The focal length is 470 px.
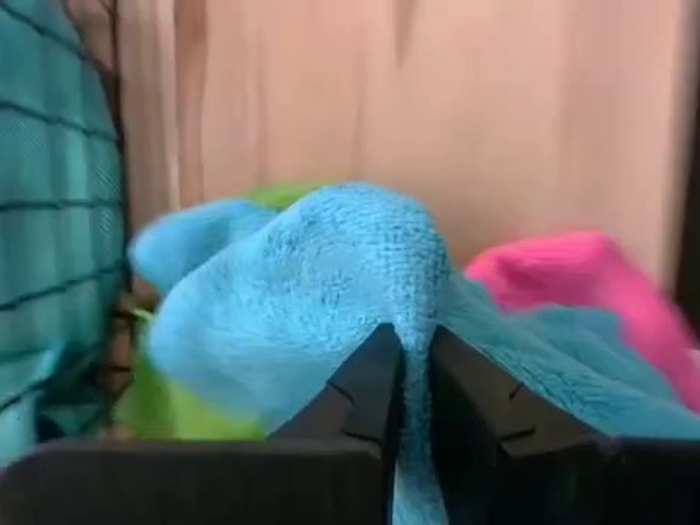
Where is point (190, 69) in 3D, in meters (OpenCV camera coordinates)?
(-0.077, -0.093, 0.231)

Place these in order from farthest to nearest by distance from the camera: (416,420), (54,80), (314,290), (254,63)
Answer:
1. (254,63)
2. (54,80)
3. (314,290)
4. (416,420)

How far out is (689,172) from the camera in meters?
0.21

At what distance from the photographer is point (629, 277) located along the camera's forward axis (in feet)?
0.66

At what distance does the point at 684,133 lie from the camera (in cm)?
20.7

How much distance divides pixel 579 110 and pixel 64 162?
8.88 inches

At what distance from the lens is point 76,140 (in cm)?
20.8

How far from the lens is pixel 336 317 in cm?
10.8

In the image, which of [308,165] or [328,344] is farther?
[308,165]

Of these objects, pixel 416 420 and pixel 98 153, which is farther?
pixel 98 153

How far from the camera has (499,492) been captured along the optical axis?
2.30 inches

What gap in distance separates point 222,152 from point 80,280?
8.6cm

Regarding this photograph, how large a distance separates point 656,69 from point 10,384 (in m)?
0.30

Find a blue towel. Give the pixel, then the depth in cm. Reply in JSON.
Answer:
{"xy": [406, 299], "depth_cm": 9.6}

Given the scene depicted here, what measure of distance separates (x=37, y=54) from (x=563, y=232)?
234mm

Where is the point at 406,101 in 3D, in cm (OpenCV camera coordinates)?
(2.6, -7.5, 22.1)

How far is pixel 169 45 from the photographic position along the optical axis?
23.0 centimetres

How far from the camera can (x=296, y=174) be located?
0.23 m
